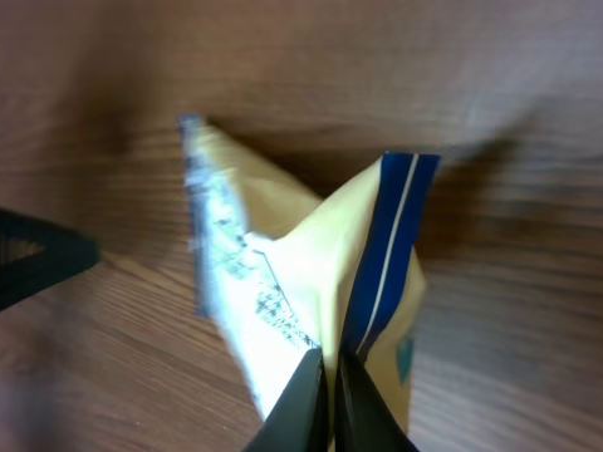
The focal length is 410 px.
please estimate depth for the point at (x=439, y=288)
About 19.9cm
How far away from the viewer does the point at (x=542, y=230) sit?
About 16.8cm
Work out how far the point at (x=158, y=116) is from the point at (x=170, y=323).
About 15.6cm
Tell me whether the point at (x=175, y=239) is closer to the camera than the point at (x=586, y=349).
No
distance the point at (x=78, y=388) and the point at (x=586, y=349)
About 45.0cm
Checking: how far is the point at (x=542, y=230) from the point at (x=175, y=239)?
About 23.2cm
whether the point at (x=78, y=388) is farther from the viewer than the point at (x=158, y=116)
Yes
